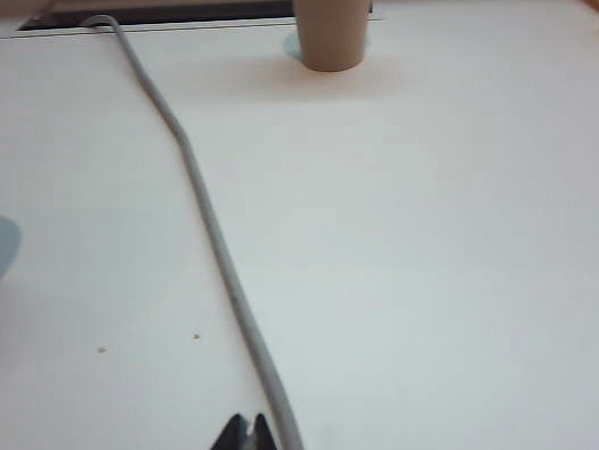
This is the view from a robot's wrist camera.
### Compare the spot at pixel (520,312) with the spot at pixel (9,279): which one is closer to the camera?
The spot at pixel (520,312)

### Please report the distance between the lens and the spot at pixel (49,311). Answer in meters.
0.249m

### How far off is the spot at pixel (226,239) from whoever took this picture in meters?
0.275m

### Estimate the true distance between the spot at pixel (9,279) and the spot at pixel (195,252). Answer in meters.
0.096m

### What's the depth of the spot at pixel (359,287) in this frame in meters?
0.242m

